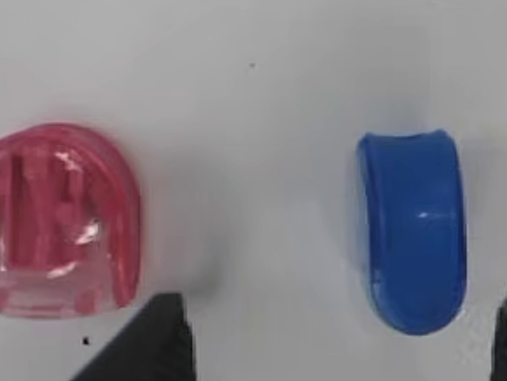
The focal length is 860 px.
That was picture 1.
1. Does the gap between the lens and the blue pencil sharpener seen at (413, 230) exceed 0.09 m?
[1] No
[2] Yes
2
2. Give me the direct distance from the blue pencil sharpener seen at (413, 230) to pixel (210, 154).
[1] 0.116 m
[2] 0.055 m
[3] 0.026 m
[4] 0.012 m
2
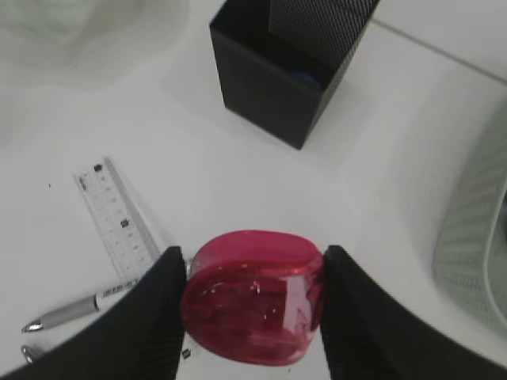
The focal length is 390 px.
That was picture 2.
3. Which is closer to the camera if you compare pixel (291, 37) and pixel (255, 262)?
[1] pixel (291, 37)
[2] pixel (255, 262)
2
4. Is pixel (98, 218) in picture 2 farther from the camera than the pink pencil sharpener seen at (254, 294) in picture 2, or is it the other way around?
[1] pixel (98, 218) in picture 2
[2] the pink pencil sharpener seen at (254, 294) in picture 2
1
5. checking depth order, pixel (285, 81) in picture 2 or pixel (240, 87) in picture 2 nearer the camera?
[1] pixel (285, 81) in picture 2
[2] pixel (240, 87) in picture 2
1
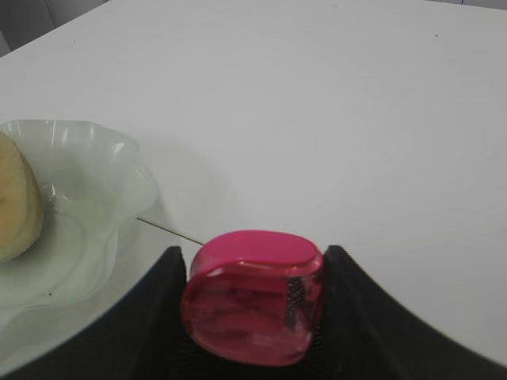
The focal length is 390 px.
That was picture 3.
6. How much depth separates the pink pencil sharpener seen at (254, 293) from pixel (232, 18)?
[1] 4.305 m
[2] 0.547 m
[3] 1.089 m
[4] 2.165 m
2
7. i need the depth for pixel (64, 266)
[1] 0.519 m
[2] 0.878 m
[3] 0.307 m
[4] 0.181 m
3
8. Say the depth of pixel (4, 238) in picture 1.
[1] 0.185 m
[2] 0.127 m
1
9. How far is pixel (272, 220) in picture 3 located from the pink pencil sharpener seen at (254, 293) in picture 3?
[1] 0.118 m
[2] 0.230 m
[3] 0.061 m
2
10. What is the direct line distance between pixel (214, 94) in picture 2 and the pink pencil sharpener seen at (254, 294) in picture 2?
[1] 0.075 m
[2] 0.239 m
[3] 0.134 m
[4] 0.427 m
2
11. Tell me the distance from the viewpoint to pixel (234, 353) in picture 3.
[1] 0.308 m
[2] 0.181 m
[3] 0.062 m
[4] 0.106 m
4
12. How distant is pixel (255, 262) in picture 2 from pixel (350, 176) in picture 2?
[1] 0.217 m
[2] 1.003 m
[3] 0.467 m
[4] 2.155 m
1
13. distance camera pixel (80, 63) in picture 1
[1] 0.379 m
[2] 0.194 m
2
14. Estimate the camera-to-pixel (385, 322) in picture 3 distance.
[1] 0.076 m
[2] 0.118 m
1
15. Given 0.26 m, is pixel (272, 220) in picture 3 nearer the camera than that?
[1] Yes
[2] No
2
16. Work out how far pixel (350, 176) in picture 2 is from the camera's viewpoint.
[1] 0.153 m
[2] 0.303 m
2
